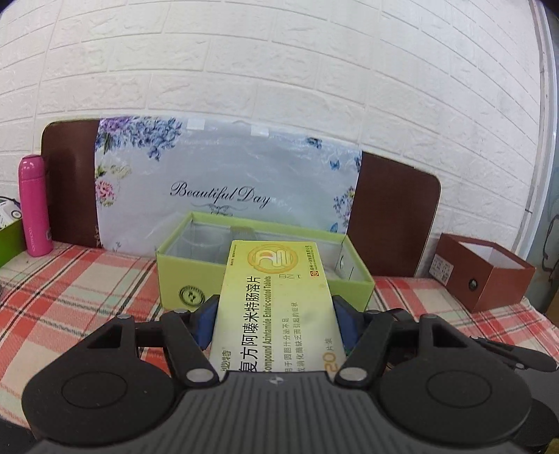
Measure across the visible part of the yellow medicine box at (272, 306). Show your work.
Actual span: about 6.2 cm
Endpoints: (217, 308), (332, 304)
Span in pixels = sqrt((332 - 217)^2 + (308 - 304)^2) = 115 px
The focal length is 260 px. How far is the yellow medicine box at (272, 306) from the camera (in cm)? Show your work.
Distance from the camera = focal length * actual span / span in pixels = 260 * 6.2 / 115 = 14.0 cm
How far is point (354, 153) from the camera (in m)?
0.435
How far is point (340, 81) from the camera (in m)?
0.403
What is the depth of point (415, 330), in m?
0.083
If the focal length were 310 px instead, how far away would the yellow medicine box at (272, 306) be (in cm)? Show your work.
Distance from the camera = focal length * actual span / span in pixels = 310 * 6.2 / 115 = 16.7 cm
